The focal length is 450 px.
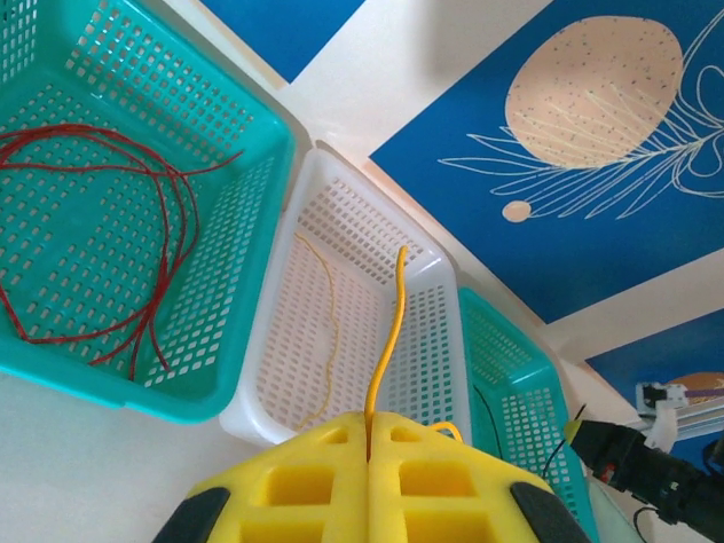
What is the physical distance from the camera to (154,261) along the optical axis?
41.0cm

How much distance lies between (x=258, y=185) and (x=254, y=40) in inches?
6.19

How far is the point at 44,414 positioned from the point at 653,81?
0.614m

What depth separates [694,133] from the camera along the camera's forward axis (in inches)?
19.39

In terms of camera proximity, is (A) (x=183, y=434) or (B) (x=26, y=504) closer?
(B) (x=26, y=504)

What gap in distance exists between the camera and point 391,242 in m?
0.605

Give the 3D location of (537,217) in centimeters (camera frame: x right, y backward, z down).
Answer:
(23.2, -59.1, -7.2)

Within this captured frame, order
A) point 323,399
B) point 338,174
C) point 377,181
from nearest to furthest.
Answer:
point 323,399, point 338,174, point 377,181

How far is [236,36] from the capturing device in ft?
1.535

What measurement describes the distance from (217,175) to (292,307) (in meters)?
0.171

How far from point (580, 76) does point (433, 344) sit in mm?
335

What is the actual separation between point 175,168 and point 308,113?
16.1 centimetres

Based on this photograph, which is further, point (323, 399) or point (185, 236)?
point (323, 399)

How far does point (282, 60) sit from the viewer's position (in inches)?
18.91

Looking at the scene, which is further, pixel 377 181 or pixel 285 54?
pixel 377 181

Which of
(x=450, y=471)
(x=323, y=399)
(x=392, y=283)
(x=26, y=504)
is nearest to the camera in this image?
(x=450, y=471)

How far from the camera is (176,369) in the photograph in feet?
1.073

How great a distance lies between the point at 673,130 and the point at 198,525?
600 mm

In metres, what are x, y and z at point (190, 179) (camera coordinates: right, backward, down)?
(-0.187, -0.491, -0.101)

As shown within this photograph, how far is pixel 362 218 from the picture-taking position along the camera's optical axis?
58.0 centimetres

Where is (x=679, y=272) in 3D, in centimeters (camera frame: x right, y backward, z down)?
(45.0, -63.1, 0.1)

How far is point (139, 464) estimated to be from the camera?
32.8 centimetres

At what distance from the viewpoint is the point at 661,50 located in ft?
1.443
